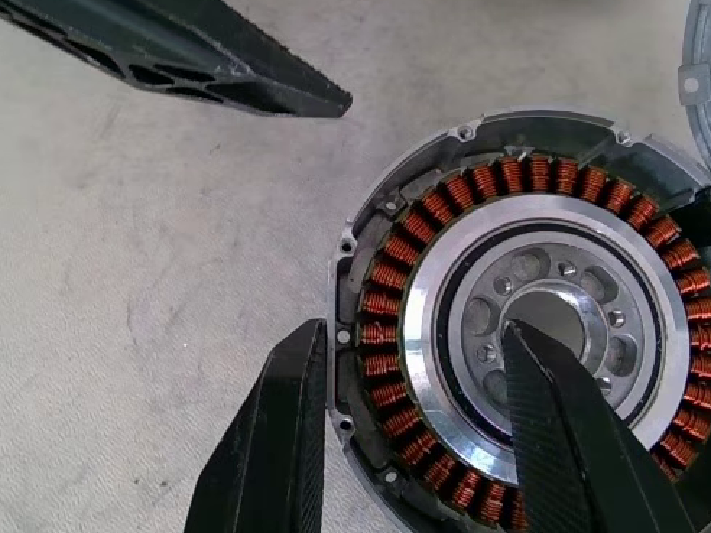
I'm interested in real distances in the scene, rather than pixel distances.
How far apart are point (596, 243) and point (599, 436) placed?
4.9 cm

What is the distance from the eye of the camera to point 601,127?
116 mm

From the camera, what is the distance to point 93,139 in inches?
6.46

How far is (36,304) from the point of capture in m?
0.14

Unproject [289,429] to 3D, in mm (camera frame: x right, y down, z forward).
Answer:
(-8, 20, 70)

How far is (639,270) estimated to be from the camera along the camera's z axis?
10.8 cm

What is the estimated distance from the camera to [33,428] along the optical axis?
13.4cm

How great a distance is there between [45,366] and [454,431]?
10.2 cm

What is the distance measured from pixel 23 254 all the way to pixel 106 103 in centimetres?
5.2

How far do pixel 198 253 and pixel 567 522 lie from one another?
11.3cm

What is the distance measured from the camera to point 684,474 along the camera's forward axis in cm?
10.7

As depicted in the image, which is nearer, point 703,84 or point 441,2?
point 703,84

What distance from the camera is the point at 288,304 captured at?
5.82 inches

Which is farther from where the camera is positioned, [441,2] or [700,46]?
[441,2]

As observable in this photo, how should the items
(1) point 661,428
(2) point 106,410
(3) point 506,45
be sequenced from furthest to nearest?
(3) point 506,45 > (2) point 106,410 > (1) point 661,428

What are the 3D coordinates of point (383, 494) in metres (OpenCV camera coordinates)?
(0.005, 0.041, 0.103)

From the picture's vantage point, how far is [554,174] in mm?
113
